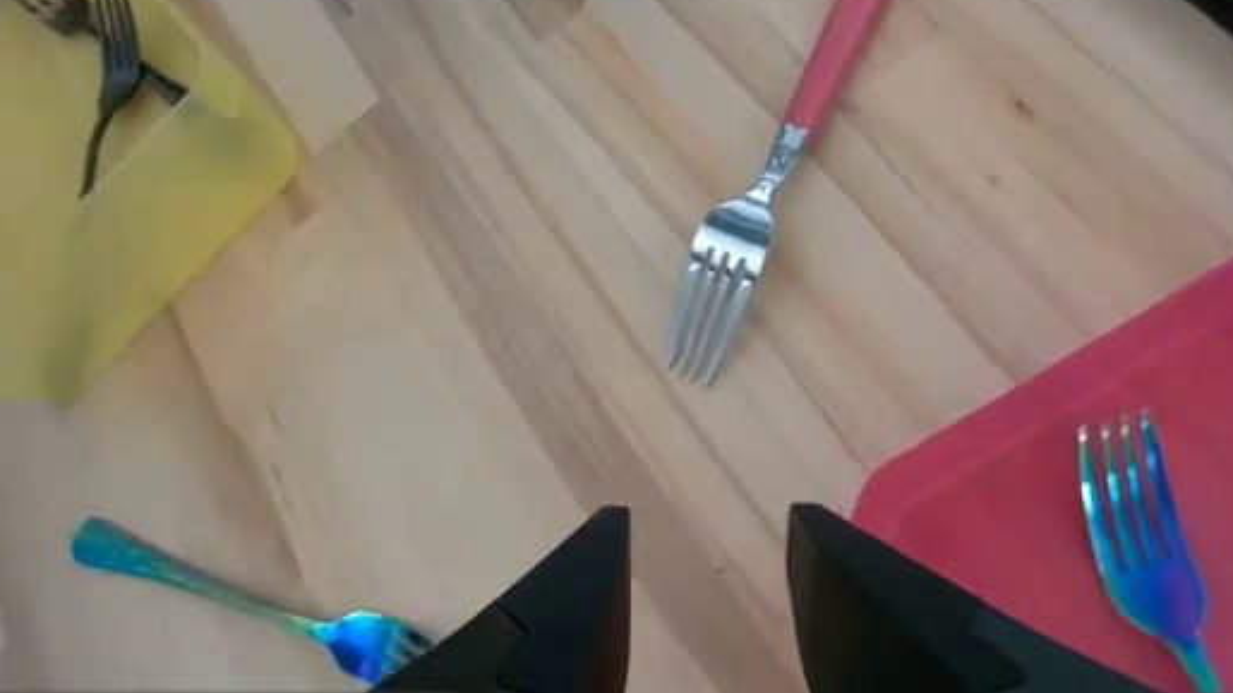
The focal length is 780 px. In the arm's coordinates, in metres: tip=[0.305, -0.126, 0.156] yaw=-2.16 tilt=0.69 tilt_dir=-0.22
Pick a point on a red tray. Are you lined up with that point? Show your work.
Red tray: pixel (1227, 375)
Where the gripper would land, going straight down: (812, 582)
Gap right in the picture ≈ 0.129 m
Gap up in the picture ≈ 0.061 m
Picture right, in the arm's axes = (cos(yaw), sin(yaw)) = (cos(-2.16), sin(-2.16)) = (-0.556, -0.831)
Picture up, in the arm's axes = (-sin(yaw), cos(yaw)) = (0.831, -0.556)
Move = gap right × picture right + gap up × picture up = 0.129 × (-0.556, -0.831) + 0.061 × (0.831, -0.556) = (-0.021, -0.141) m
New position = tip + move = (0.305, -0.126) + (-0.021, -0.141) = (0.284, -0.267) m
Distance to move = √((-0.021)² + (-0.141)²) = 0.143 m
Lined up (within 0.02 m)? 0.143 ≥ 0.02, so no
